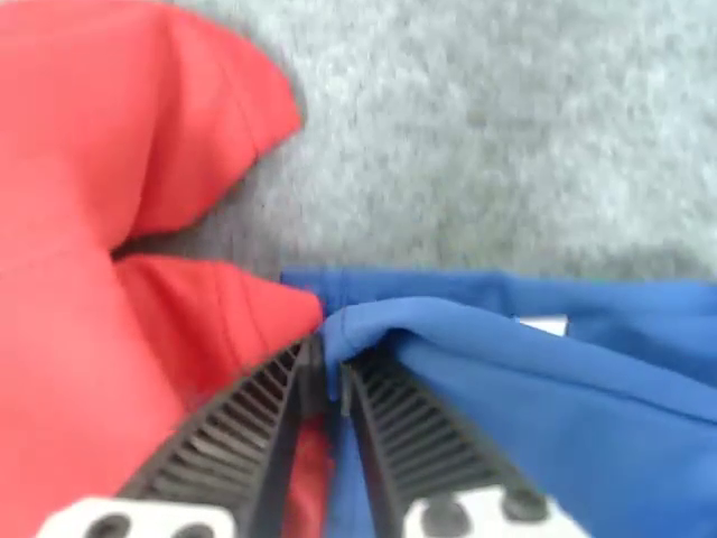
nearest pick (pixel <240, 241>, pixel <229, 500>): pixel <229, 500>
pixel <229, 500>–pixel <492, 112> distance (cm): 13.0
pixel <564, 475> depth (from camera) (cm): 13.0
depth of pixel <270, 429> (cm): 9.6
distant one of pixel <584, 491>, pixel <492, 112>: pixel <492, 112>
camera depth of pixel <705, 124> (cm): 14.8
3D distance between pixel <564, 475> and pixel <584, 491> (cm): 0.6
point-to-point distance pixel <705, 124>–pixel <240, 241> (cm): 14.4
